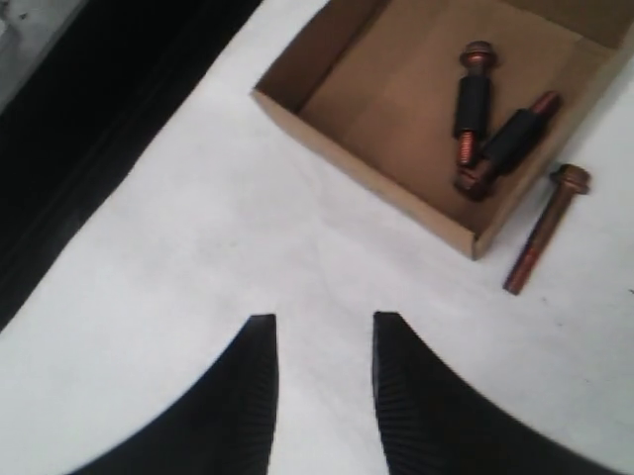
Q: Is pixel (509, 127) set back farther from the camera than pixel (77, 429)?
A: no
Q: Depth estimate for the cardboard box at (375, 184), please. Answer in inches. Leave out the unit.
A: 10.3
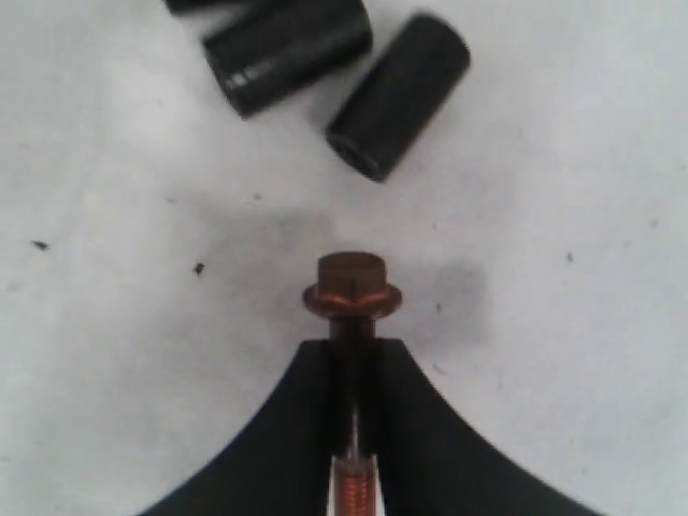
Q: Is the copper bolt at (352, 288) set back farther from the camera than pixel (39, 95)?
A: no
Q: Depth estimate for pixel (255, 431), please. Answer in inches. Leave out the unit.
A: 3.2
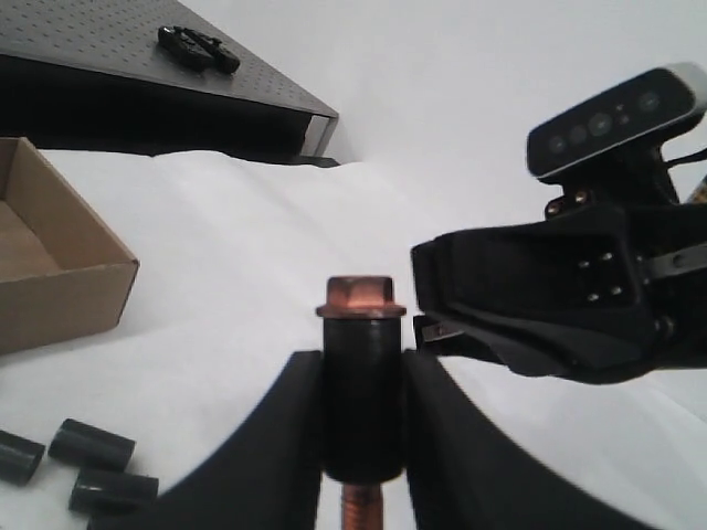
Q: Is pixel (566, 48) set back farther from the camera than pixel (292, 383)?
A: yes
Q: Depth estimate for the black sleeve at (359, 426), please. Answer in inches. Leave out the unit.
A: 4.1
